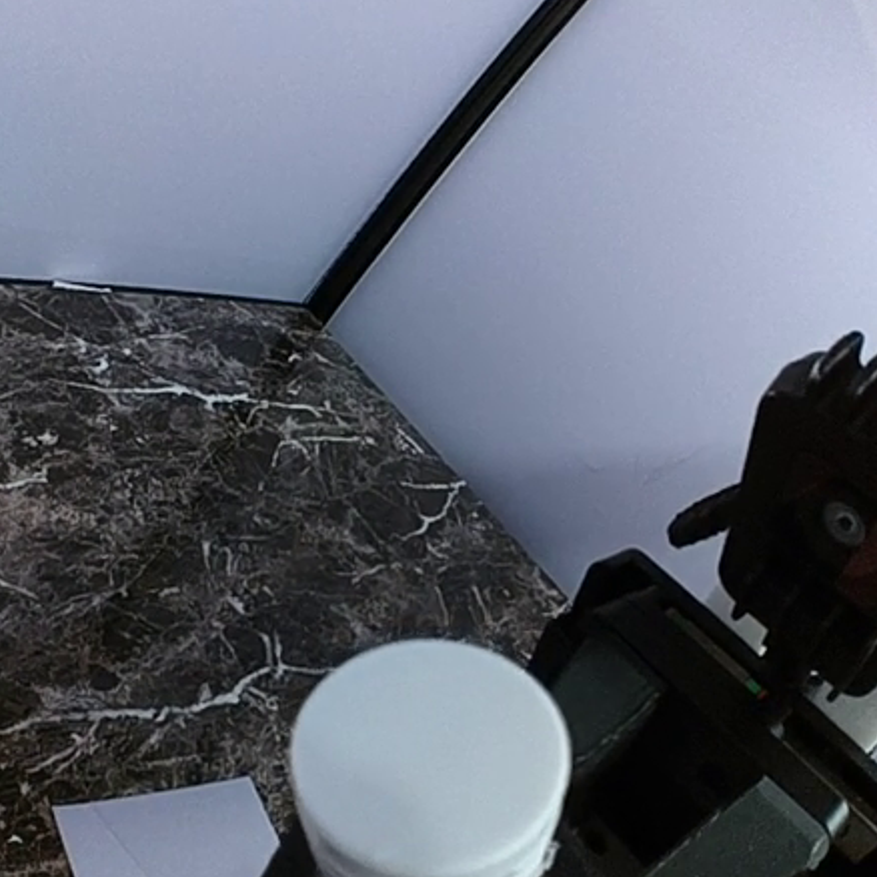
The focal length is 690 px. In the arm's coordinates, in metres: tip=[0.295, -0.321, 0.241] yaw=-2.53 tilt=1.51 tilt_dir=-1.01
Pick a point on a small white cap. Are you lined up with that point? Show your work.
Small white cap: pixel (431, 747)
Where the gripper would land if lowered vertically: below the image
Offset right in the image ≈ -0.027 m
Offset up in the image ≈ -0.021 m, ignoring height (the point only appears above the landing spot because of the viewpoint)
Image right, in the arm's axes = (cos(yaw), sin(yaw)) = (cos(-2.53), sin(-2.53)) = (-0.819, -0.574)
Image up, in the arm's axes = (-sin(yaw), cos(yaw)) = (0.574, -0.819)
Move = offset right × image right + offset up × image up = -0.027 × (-0.819, -0.574) + (-0.021) × (0.574, -0.819) = (0.010, 0.033) m
New position = tip + move = (0.295, -0.321) + (0.010, 0.033) = (0.305, -0.288) m
Distance to move = √(0.010² + 0.033²) = 0.034 m
Lined up (within 0.02 m)? 0.034 ≥ 0.02, so no
